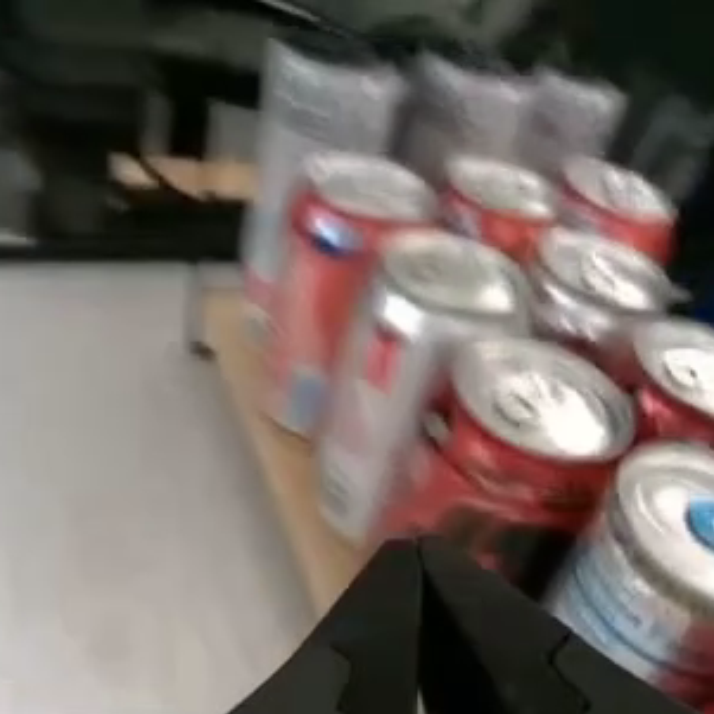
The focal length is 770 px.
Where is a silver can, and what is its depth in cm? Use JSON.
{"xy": [442, 300], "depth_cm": 25.8}
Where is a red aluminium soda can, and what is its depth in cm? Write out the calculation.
Pixel: (501, 205)
Endpoints: (446, 179), (547, 227)
Size in pixels = sqrt((547 - 446)**2 + (227 - 179)**2) = 112 px
Actual size ~ 4.9 cm
Distance = focal length * actual size / size in pixels = 770 * 4.9 / 112 = 33.7 cm
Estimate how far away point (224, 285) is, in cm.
54.0
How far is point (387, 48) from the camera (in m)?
0.353
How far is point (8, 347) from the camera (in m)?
0.450
